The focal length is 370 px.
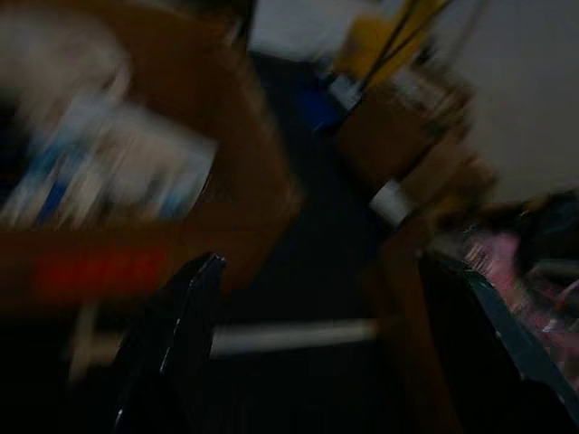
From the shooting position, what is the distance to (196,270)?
0.093 m

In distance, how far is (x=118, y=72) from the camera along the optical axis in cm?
39.4

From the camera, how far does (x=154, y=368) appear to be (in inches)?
2.61

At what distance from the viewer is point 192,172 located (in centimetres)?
39.5

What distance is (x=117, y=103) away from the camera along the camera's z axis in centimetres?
38.6

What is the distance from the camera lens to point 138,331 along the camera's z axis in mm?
73

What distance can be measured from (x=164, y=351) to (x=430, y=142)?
3.095 feet

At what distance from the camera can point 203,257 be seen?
104 mm

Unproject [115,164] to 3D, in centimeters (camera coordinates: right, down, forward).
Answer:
(-17.2, -5.1, 35.9)

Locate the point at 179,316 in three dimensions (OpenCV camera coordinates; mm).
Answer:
(-23, 21, 76)

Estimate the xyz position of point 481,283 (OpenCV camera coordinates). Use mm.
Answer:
(44, 15, 85)

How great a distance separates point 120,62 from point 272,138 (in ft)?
0.616

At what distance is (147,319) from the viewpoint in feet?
0.249

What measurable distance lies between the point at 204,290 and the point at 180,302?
0.013 meters

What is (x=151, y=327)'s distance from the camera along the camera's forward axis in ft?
0.242
